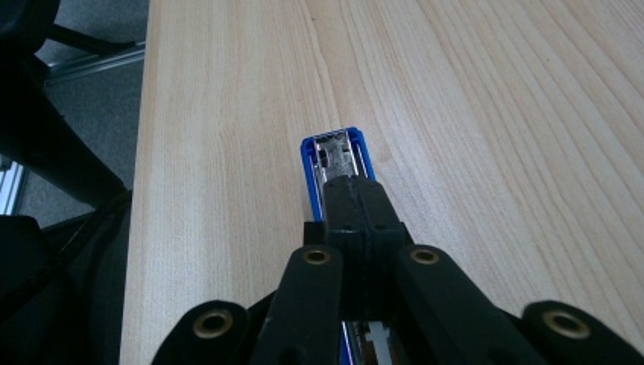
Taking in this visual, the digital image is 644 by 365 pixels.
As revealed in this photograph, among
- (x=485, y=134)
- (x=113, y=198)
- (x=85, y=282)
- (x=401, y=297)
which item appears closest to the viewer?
(x=401, y=297)

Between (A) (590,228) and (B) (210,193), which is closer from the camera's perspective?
(A) (590,228)

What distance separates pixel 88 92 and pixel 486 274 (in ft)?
4.508

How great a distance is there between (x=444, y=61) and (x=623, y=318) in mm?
140

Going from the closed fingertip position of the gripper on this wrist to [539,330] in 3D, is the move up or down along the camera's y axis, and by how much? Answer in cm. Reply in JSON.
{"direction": "down", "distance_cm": 1.7}

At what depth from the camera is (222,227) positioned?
0.161m

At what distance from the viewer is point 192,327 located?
5.4 centimetres

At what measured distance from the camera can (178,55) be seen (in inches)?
8.62

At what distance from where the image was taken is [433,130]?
6.56 inches

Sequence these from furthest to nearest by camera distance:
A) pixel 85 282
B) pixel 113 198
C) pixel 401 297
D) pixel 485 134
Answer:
pixel 113 198
pixel 85 282
pixel 485 134
pixel 401 297

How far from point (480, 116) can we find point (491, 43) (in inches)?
1.99

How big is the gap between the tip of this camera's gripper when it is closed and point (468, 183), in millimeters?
72

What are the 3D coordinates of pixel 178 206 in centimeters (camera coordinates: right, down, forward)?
(-7.4, 1.2, 17.0)

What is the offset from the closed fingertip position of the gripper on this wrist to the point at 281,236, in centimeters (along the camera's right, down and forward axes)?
(-2.7, 1.9, 4.2)

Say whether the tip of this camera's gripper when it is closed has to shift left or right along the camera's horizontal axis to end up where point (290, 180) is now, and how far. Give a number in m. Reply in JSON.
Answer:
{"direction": "left", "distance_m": 0.024}

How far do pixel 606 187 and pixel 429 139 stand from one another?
3.04 inches

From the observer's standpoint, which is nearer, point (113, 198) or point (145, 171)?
point (145, 171)

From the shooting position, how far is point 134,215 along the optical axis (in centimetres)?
17.1

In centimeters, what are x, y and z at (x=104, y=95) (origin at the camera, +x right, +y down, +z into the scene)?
(-74.1, -29.7, 111.8)

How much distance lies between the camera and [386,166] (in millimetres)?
162

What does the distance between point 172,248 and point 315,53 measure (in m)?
0.136

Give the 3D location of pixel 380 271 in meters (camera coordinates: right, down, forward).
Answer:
(0.014, 0.022, 0.080)

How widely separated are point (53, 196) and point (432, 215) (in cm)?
121.4

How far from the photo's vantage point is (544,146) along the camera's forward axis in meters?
0.154

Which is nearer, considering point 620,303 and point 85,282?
point 620,303

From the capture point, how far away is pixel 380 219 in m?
0.084

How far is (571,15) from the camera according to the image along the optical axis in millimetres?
183
